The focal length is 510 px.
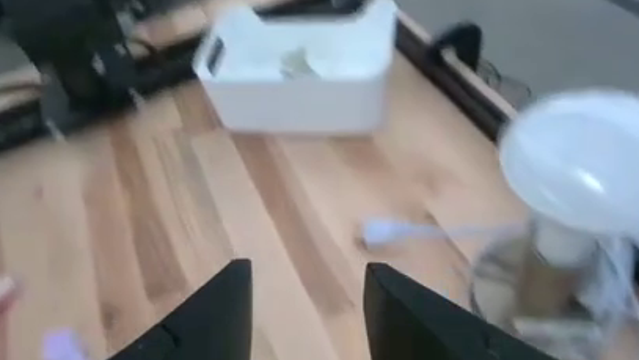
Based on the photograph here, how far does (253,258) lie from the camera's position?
1.504 feet

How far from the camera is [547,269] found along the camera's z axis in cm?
35.3

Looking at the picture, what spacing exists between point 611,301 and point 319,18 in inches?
18.71

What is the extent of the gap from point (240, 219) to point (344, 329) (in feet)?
0.492

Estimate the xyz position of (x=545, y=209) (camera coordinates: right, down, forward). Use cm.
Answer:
(11.1, 1.5, 26.8)

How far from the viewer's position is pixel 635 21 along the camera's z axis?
6.638ft

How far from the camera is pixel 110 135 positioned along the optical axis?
59.3 cm

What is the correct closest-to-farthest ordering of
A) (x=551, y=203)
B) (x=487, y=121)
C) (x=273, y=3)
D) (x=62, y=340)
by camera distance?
(x=551, y=203) < (x=62, y=340) < (x=487, y=121) < (x=273, y=3)

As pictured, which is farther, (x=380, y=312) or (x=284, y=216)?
(x=284, y=216)

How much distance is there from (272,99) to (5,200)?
0.326 m

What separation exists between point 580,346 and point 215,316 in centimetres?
35.7

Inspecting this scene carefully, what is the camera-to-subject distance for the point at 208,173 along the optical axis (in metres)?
0.535

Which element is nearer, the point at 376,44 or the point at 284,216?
the point at 284,216

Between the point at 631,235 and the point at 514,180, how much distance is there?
58 millimetres

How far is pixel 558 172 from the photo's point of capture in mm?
281

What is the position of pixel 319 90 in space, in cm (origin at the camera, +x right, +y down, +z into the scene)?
(-0.2, -8.5, 49.7)

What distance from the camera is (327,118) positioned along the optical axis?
1.728 feet

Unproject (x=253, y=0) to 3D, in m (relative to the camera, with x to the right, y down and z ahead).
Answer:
(-0.097, -0.259, 0.743)

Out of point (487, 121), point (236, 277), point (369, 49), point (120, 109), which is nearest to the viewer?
point (236, 277)

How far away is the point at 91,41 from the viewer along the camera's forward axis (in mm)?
574

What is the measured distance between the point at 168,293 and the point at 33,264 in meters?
0.156

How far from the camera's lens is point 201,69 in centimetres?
52.3

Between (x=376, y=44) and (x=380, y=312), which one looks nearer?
(x=380, y=312)
